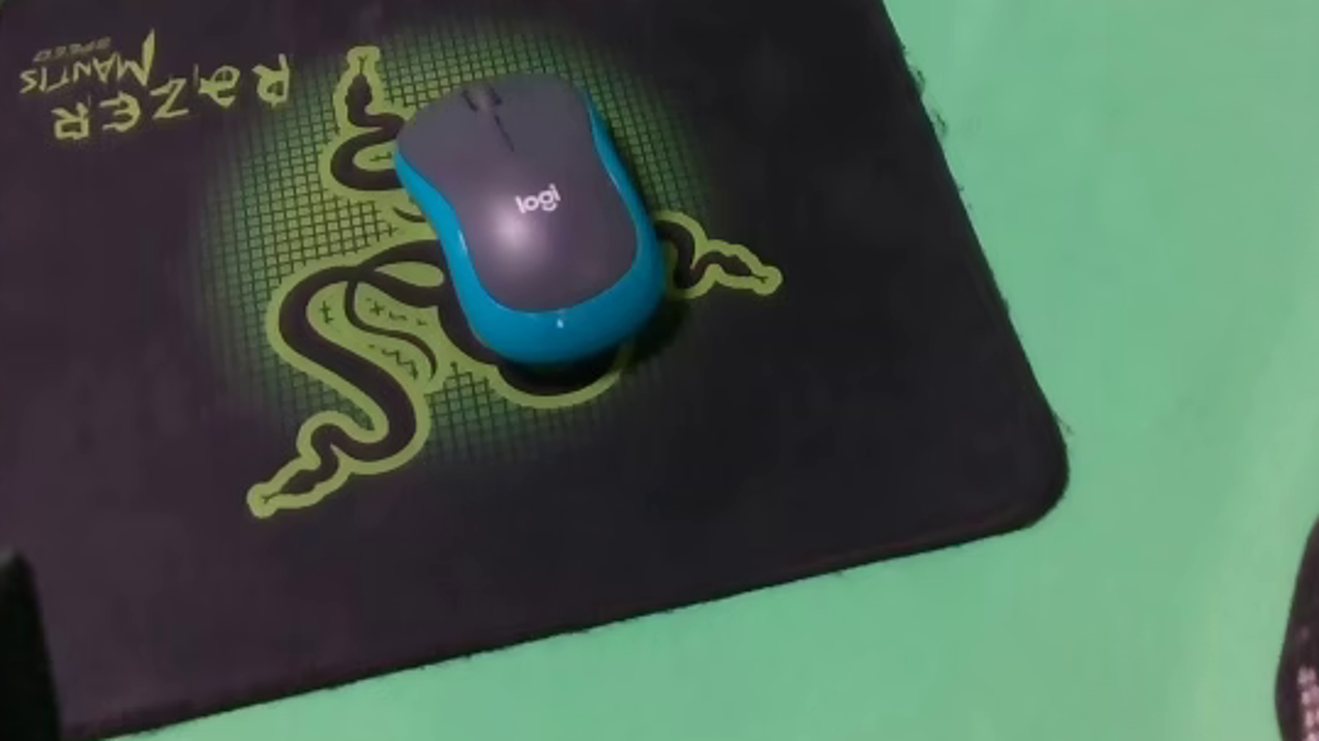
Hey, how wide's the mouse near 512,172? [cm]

5.1 centimetres

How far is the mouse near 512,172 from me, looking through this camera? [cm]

37.0 centimetres

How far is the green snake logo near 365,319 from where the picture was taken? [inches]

15.4 inches

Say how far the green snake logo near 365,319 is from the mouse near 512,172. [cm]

5.8 centimetres

